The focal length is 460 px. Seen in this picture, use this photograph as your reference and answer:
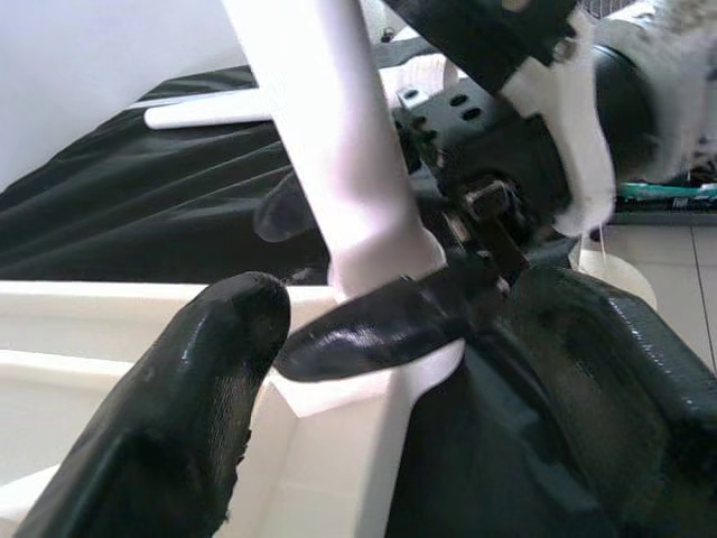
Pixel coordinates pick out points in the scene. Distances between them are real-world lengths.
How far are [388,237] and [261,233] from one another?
7.5cm

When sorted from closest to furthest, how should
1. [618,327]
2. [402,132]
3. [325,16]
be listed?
[618,327] < [325,16] < [402,132]

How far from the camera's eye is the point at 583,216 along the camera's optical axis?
0.134 m

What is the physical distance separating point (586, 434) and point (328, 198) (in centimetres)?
10.1

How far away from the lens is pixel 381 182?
0.473ft

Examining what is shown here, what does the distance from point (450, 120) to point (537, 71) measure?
35 millimetres

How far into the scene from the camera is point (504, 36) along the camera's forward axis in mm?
102

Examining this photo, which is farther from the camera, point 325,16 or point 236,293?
point 325,16

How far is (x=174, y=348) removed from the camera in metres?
0.066

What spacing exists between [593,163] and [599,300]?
6.7cm

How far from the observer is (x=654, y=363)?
6.1 centimetres

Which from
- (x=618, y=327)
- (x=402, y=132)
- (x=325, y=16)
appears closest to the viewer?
(x=618, y=327)

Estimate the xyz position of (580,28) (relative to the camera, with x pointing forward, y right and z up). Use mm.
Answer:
(100, 49, 53)

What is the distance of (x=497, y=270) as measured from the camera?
13.1 cm

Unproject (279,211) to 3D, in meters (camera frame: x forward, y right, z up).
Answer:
(0.196, -0.036, 0.025)

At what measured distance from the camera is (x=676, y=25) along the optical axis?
0.132 meters

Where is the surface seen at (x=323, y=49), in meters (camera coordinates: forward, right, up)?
(0.121, -0.010, 0.058)

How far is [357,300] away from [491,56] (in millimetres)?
72

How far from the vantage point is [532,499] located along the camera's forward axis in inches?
6.72

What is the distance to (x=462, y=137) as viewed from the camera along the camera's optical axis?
0.445ft

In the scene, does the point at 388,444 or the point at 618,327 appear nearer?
the point at 618,327

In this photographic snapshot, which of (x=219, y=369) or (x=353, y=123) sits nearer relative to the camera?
(x=219, y=369)
